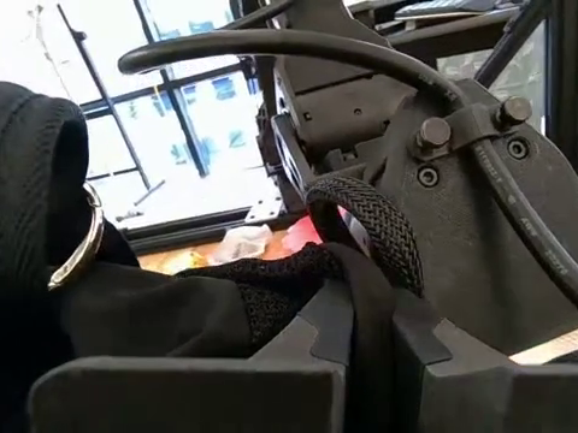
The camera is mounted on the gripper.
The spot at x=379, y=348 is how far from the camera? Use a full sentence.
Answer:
The spot at x=379, y=348 is at a depth of 7.5 centimeters.
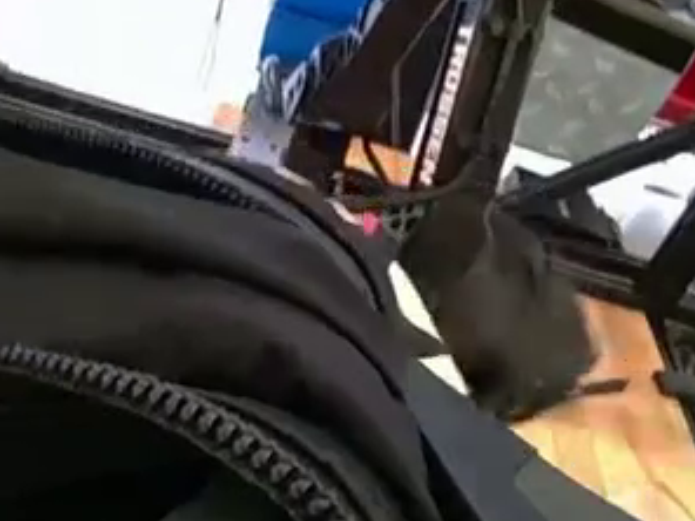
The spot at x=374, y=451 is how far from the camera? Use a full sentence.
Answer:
The spot at x=374, y=451 is at a depth of 7.4 centimeters.
